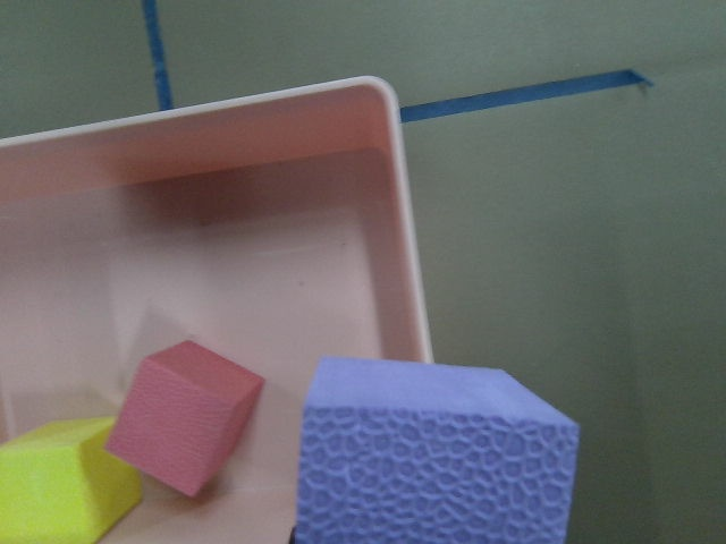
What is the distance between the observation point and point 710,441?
332 mm

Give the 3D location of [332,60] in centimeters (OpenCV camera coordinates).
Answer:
(-2.1, -14.1, 35.2)

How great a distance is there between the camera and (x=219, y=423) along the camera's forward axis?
0.987 ft

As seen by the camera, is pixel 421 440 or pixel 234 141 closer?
pixel 421 440

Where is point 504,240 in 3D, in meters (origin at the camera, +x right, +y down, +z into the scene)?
(0.091, -0.019, 0.343)

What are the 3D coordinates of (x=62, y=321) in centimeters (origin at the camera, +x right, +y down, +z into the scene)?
(-21.6, 3.7, 37.6)

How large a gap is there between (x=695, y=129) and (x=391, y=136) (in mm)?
213

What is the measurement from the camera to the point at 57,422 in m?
0.38

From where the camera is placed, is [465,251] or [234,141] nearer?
[234,141]

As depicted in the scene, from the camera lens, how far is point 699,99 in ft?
1.08

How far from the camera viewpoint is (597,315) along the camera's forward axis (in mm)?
338

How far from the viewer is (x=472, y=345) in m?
0.35

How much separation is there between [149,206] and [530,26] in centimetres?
28.2

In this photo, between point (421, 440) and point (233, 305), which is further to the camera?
point (233, 305)

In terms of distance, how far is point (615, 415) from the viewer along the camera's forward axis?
33.8cm

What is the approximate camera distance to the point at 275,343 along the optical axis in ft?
1.18

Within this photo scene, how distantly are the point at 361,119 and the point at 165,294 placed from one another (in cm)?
18.6

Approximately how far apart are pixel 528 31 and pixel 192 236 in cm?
26.1

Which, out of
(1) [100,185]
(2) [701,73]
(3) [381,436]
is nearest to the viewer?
(3) [381,436]

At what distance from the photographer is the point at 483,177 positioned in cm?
34.3

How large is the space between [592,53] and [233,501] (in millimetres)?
379

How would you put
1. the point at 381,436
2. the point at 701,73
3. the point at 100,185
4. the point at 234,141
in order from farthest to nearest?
the point at 100,185
the point at 701,73
the point at 234,141
the point at 381,436

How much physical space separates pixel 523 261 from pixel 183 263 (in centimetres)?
23.1
